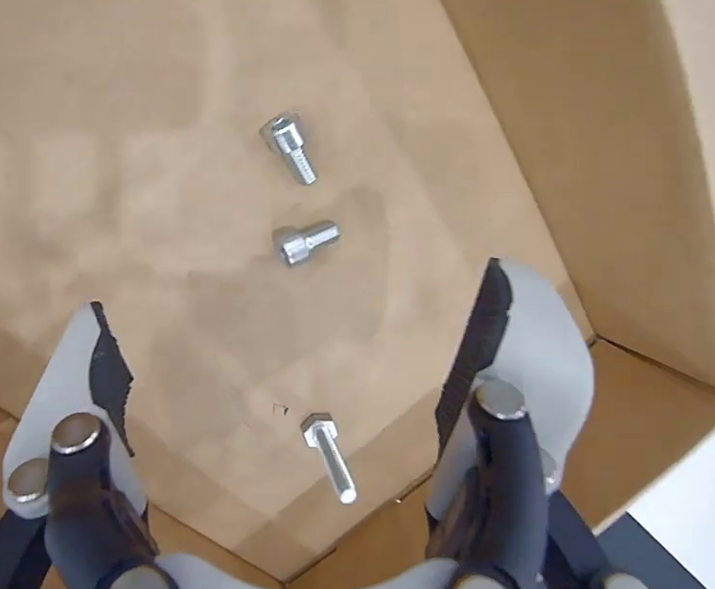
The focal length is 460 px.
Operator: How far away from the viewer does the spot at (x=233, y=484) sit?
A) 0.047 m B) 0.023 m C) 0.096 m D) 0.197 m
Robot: D)
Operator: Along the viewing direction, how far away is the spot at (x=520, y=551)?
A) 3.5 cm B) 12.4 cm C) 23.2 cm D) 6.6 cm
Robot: D)
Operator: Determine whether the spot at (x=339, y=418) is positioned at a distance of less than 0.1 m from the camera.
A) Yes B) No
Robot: B)
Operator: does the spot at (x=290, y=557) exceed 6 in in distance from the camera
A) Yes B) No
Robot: A)
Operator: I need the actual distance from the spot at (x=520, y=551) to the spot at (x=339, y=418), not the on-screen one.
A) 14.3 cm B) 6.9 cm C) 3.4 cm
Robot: A)
